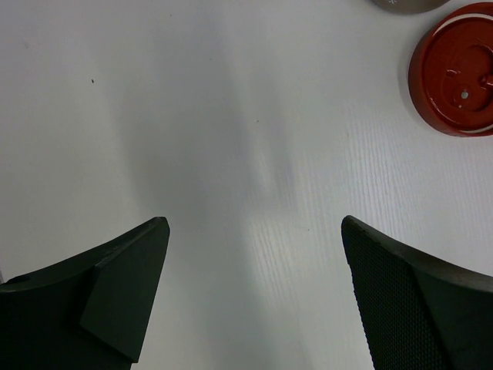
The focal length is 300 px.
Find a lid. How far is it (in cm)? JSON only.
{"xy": [451, 68], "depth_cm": 27.4}
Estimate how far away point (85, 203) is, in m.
0.274
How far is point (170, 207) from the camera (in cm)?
27.8
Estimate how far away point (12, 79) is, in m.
0.260
